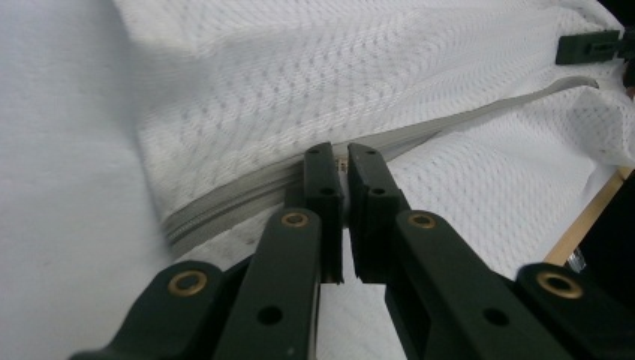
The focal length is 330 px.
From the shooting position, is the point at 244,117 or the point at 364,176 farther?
the point at 244,117

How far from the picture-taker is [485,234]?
18.6 cm

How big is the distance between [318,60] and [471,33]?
4.98 inches

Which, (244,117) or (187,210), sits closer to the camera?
(187,210)

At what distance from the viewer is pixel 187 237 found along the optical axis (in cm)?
9.0

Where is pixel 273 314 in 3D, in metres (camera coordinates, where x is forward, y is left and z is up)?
(0.053, 0.007, -0.022)

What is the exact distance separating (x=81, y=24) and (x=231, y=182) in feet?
0.239

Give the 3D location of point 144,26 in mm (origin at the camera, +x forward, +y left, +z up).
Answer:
(112, 60, 54)

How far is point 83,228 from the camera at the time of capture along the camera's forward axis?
0.297ft

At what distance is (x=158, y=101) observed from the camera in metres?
0.110

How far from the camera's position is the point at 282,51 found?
139mm

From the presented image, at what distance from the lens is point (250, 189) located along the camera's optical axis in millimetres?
101

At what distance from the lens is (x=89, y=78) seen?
102mm

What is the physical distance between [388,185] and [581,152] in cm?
26.9

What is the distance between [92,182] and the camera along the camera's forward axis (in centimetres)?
9.5

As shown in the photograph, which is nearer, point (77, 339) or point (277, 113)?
point (77, 339)

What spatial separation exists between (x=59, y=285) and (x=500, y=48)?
0.278m
